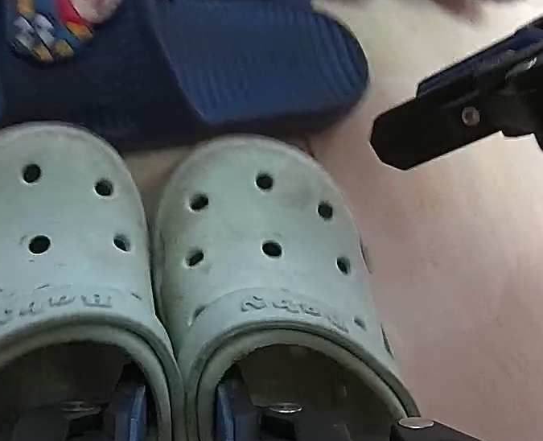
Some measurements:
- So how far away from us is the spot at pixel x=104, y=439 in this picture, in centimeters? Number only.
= 9.5
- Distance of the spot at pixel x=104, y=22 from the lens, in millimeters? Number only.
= 195
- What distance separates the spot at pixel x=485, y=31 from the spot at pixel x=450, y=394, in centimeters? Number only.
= 25.2
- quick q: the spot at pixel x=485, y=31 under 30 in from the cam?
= yes
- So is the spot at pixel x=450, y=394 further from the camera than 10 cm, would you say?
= yes
